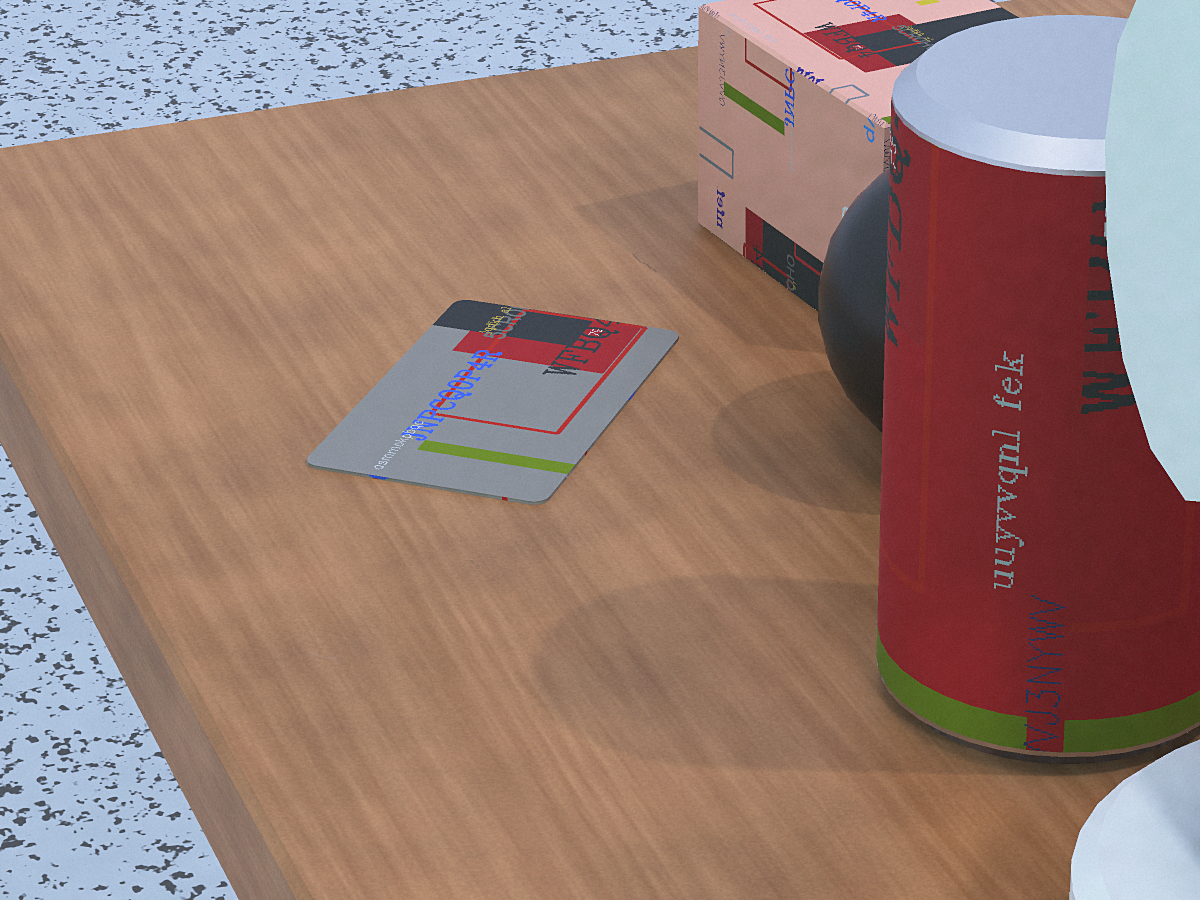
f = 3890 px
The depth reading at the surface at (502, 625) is 0.750m.
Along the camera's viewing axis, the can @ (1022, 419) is 0.669m out.
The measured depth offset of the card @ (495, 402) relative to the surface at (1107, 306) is 0.177m.
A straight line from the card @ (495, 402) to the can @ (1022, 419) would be 0.190m long.
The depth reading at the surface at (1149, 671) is 0.693m.
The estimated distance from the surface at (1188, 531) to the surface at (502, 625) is 0.141m.
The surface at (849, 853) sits 0.678m from the camera.
